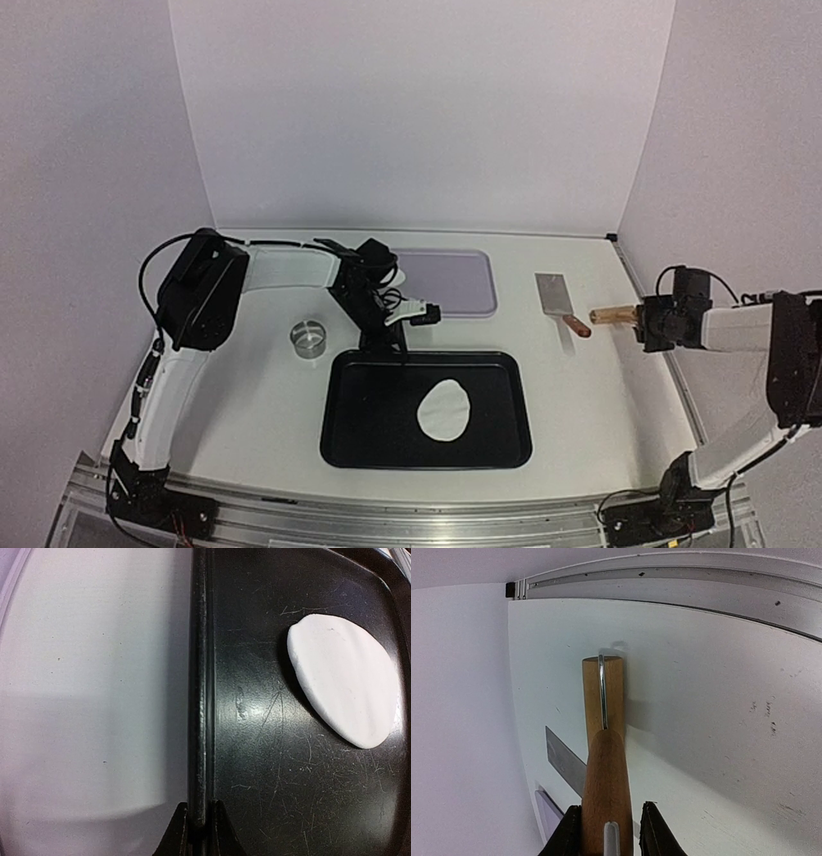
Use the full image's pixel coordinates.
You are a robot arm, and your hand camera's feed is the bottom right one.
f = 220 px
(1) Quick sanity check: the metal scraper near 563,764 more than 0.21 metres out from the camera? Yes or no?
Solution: Yes.
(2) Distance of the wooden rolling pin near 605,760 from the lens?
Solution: 11.1 centimetres.
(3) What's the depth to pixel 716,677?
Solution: 11.7 centimetres.
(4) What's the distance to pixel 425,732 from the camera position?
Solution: 32.9 centimetres.
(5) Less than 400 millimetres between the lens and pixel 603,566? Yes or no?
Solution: Yes.
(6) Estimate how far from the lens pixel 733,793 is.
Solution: 12.1 centimetres.
